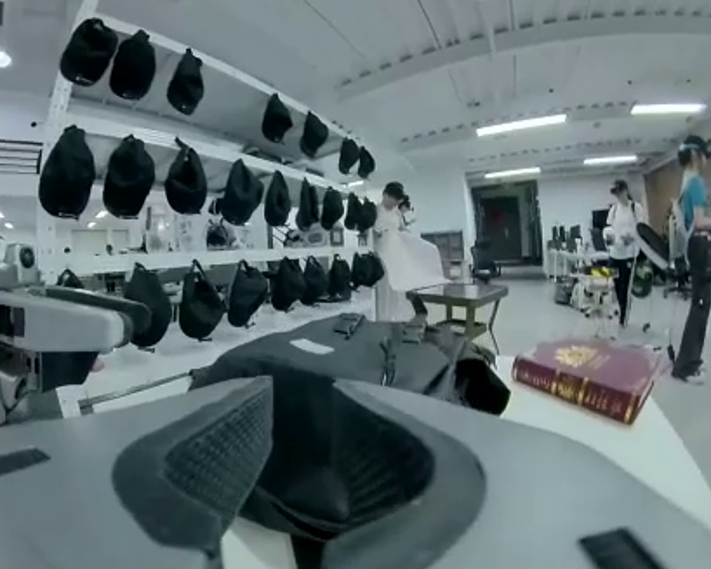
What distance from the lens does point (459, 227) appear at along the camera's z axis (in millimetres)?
4965

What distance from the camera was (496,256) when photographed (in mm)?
5208

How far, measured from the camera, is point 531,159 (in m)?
4.448

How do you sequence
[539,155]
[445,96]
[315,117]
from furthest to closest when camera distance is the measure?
[539,155] > [445,96] > [315,117]

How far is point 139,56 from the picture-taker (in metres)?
0.471

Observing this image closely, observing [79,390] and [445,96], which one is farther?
[445,96]

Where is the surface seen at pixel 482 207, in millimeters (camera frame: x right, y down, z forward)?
(2664, -1511, 5169)

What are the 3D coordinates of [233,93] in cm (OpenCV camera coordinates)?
(-57.5, -93.9, 99.5)

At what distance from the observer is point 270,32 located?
5.024ft

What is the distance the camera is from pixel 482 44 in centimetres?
178.6

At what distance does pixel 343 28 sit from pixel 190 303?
2458 millimetres

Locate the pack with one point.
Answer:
(329,361)

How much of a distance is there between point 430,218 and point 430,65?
3228 mm

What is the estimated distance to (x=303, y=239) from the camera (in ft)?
6.343

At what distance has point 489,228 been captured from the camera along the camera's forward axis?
17.071 ft

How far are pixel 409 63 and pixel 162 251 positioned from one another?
2.814 m

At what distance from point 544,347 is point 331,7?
8.104 feet

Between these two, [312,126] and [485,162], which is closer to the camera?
[312,126]
